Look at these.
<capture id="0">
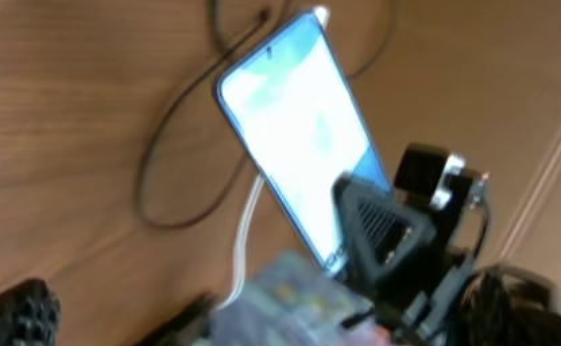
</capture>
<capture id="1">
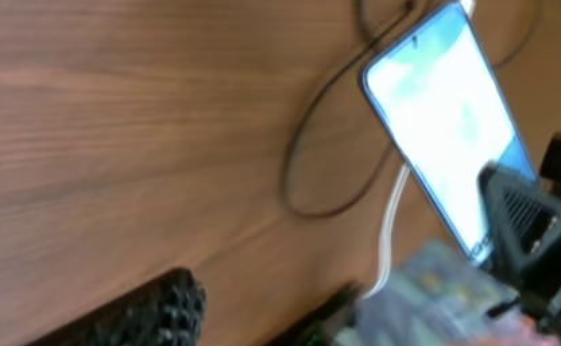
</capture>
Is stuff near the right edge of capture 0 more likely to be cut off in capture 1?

yes

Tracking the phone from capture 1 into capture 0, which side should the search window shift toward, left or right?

left

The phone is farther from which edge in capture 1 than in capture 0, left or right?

left

